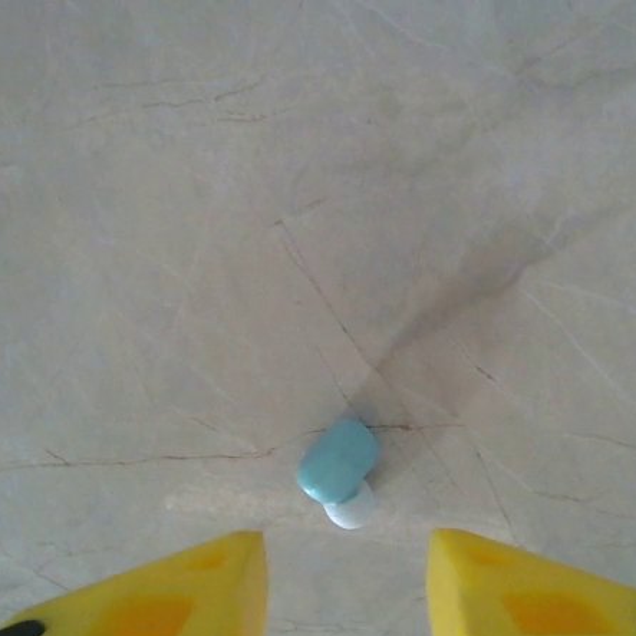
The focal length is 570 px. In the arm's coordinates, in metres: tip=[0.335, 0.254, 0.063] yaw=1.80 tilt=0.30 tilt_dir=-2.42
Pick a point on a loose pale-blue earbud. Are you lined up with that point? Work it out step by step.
Loose pale-blue earbud: at (338, 471)
Going straight down, the gripper lands at: (372, 453)
Error right in the picture ~ -0.008 m
Error up in the picture ~ -0.004 m
Picture right, in the arm's axes = (cos(yaw), sin(yaw)) = (cos(1.80), sin(1.80)) = (-0.227, 0.974)
Picture up, in the arm's axes = (-sin(yaw), cos(yaw)) = (-0.974, -0.227)
Move = error right * picture right + error up * picture up = -0.008 * (-0.227, 0.974) + (-0.004) * (-0.974, -0.227) = (0.006, -0.007) m
Goal = tip + move = (0.335, 0.254) + (0.006, -0.007) = (0.341, 0.247) m
Length of the move = sqrt(0.006**2 + (-0.007)**2) = 0.009 m
Lined up (within 0.02 m)? 0.009 < 0.02, so yes
